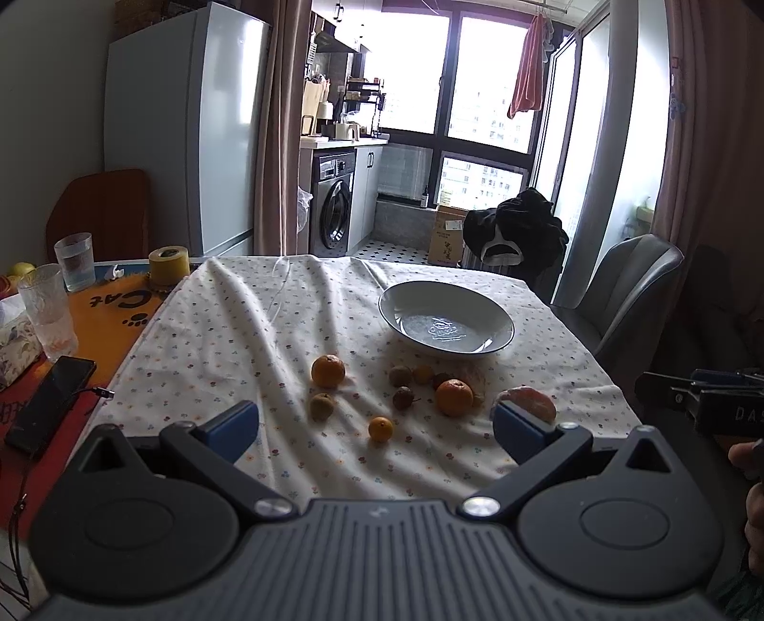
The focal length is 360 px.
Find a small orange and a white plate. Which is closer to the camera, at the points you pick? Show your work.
Small orange: pixel (327, 371), depth ≈ 37.6 cm
White plate: pixel (447, 317), depth ≈ 54.2 cm
Comparison: 37.6 < 54.2
Closer to the camera: small orange
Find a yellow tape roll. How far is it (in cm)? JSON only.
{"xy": [168, 263], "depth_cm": 53.3}
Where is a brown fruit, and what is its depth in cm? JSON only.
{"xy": [399, 376], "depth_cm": 39.8}
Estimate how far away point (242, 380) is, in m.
0.376
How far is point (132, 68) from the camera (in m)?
0.743
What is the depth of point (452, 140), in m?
2.542
